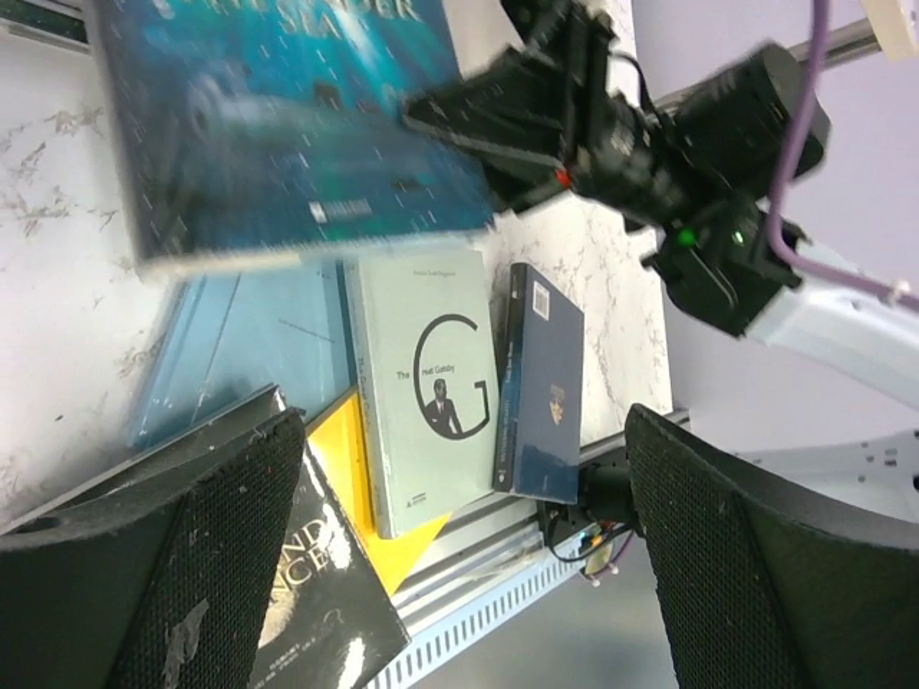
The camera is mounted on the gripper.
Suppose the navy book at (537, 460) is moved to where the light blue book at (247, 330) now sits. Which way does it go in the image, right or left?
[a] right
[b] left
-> [b]
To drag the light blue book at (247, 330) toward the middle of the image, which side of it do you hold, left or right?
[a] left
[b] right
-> [b]
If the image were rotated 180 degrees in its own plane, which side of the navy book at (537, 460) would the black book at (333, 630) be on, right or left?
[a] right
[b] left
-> [a]
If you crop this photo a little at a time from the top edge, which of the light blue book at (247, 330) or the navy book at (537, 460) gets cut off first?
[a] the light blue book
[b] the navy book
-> [a]
